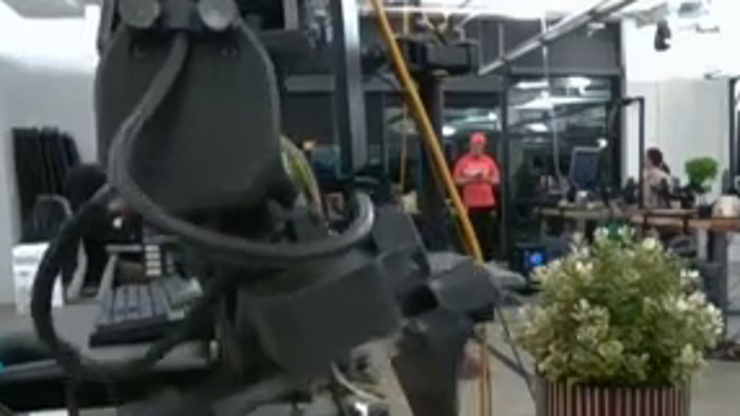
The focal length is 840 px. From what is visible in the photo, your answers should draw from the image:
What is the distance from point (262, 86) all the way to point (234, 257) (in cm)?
6.2

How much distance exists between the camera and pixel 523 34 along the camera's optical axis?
514.9 centimetres

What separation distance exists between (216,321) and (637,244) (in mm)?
423

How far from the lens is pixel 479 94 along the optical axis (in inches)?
201.65

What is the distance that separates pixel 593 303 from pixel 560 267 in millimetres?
49

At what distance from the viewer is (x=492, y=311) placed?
0.40 meters

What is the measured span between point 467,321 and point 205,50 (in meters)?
0.17

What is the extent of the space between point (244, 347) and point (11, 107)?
532.5 cm

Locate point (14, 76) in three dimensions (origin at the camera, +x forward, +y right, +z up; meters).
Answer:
(5.238, -2.010, 0.738)

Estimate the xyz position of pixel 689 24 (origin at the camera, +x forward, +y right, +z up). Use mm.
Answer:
(4945, 1928, 1107)

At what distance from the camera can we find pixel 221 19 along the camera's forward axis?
0.951 ft

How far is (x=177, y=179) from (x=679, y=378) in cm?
48.5

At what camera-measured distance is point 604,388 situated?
0.64 meters

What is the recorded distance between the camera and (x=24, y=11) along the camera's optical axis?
17.312 feet

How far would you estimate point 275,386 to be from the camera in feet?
1.12

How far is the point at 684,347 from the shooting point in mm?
628

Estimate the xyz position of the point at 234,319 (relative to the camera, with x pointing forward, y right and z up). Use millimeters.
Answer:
(335, -51, -44)

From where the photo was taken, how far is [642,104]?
494.8 centimetres
